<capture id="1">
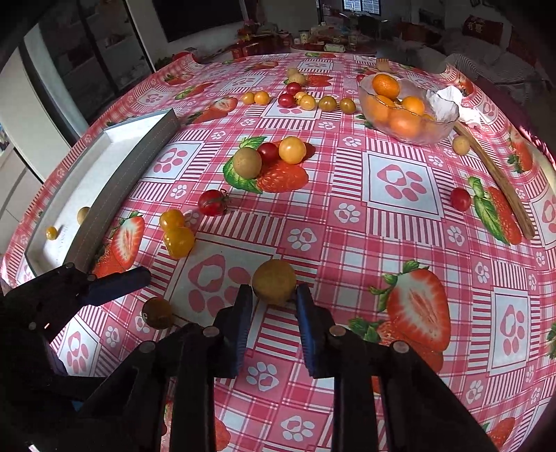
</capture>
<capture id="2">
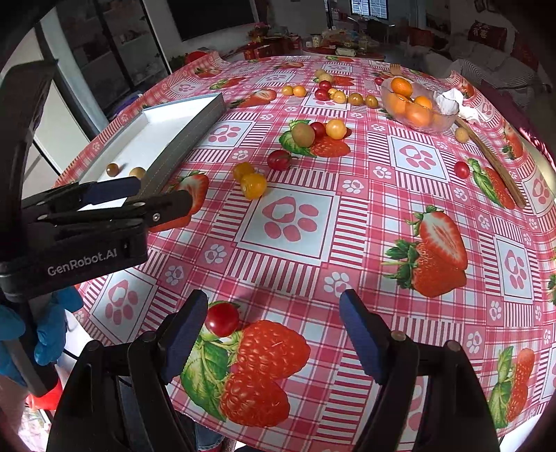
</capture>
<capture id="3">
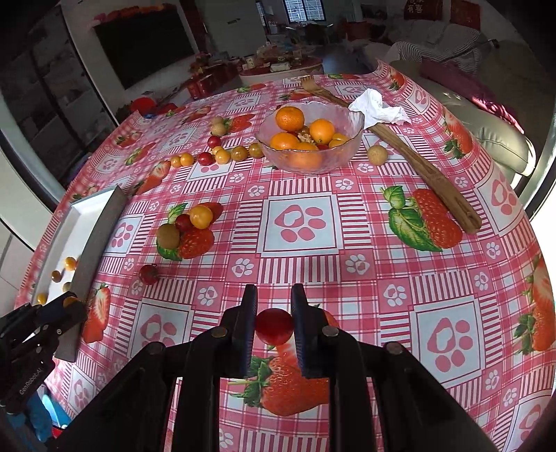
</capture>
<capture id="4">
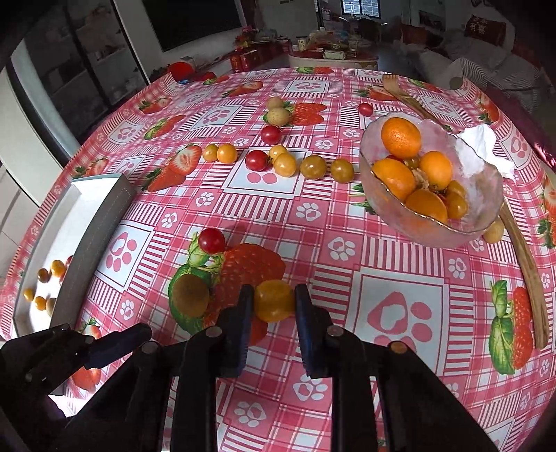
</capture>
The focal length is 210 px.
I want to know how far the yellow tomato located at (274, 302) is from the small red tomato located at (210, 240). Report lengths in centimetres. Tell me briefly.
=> Around 6.7 cm, point to point.
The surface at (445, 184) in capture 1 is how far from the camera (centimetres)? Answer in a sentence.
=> The depth is 15.1 cm.
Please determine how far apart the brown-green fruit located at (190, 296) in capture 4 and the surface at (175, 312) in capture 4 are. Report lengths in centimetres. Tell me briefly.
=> Estimated: 3.3 cm.
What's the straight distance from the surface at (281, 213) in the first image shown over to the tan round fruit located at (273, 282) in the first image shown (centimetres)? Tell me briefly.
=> 6.4 cm
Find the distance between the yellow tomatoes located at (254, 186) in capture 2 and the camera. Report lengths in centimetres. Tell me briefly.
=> Looks like 17.7 cm.
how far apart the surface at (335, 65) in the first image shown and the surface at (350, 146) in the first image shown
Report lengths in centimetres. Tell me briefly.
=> About 34.2 cm.
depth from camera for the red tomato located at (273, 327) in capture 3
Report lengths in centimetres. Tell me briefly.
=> Looks like 10.1 cm.
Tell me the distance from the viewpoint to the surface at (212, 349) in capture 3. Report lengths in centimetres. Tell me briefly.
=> Close to 6.3 cm.
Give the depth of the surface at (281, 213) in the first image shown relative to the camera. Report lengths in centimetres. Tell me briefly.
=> Depth: 16.0 cm.
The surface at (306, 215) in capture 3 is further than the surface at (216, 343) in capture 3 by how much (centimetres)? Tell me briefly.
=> About 13.6 cm.
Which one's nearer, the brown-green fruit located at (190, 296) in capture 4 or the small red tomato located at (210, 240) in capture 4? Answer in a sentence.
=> Pretty sure it's the brown-green fruit.
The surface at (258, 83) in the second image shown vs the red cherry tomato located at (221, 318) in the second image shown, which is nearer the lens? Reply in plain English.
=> the red cherry tomato located at (221, 318) in the second image shown
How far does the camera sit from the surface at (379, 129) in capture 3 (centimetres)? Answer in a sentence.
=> I'd say 24.7 cm.
